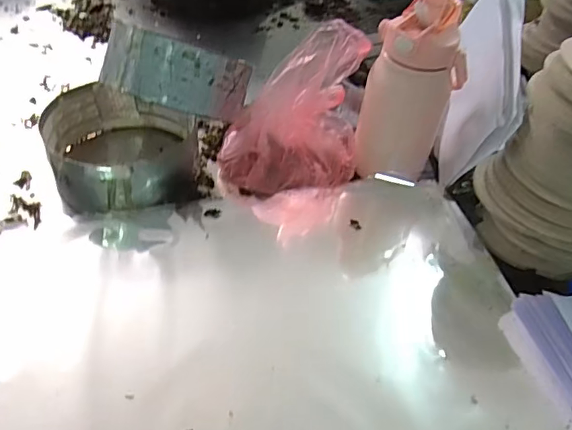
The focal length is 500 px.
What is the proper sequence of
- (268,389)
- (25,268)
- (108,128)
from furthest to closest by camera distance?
(108,128)
(25,268)
(268,389)

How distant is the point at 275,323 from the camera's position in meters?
0.503

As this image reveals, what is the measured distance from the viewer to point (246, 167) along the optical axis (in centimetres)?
62.8

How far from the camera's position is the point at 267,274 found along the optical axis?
1.842 feet

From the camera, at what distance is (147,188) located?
1.916 feet

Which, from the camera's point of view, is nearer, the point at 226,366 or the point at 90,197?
the point at 226,366

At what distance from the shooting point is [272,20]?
3.282 ft

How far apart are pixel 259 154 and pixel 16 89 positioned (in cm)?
41.0

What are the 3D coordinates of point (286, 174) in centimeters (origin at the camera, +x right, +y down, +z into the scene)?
(0.0, -5.0, 62.3)

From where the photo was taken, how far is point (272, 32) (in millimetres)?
981

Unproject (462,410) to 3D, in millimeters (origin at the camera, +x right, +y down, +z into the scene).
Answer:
(160, 177, 457)

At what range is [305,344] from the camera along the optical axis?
19.30 inches

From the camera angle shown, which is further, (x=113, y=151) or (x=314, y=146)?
(x=113, y=151)

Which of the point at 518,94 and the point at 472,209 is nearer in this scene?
the point at 518,94

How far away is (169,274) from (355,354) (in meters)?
0.208

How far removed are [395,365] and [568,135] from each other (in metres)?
0.278

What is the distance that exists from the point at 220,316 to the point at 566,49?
426 millimetres

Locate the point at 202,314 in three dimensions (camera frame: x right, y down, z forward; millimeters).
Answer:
(-83, 99, 501)

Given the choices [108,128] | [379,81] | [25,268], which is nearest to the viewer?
[25,268]

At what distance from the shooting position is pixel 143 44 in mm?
582

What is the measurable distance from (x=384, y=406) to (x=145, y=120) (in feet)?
1.602

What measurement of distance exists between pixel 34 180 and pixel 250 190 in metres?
0.270

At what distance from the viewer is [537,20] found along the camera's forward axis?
2.842 ft
